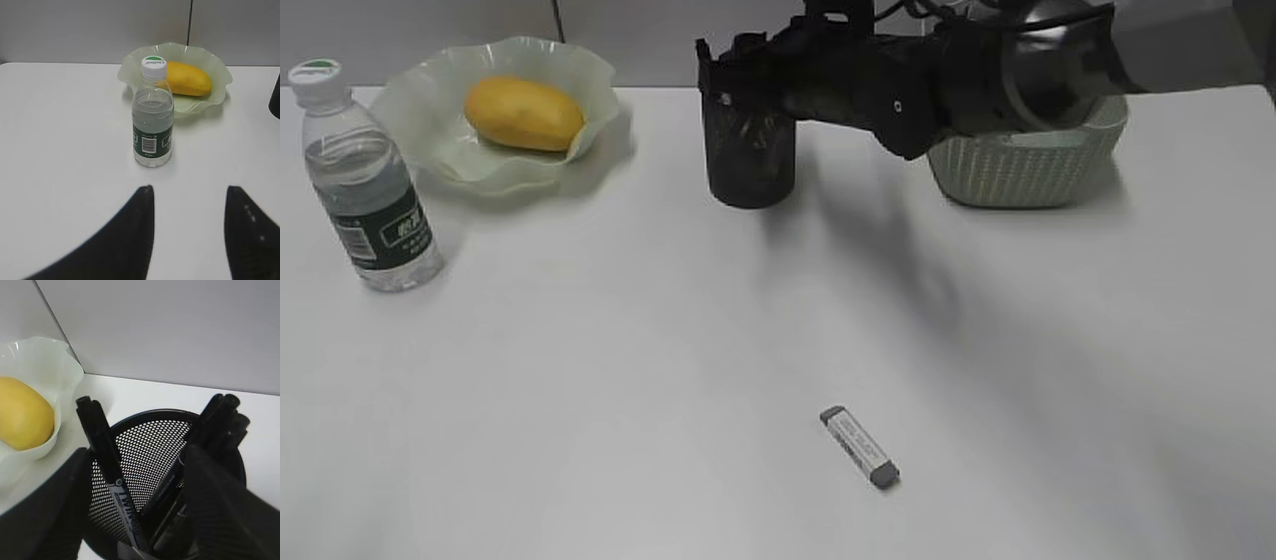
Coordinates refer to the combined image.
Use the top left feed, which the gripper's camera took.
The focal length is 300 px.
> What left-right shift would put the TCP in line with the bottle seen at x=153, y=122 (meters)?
left 0.045
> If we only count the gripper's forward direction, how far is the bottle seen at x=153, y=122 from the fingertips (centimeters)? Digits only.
27.9
